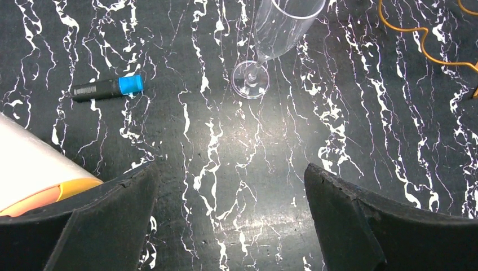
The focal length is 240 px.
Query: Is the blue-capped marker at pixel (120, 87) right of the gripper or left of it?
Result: It's left for the blue-capped marker at pixel (120, 87).
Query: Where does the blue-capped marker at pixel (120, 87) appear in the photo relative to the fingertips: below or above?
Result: The blue-capped marker at pixel (120, 87) appears above the fingertips in the photo.
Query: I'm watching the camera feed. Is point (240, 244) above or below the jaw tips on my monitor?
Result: In the image, point (240, 244) is below the jaw tips.
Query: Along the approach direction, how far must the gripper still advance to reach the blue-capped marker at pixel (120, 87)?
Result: About 0.216 m.
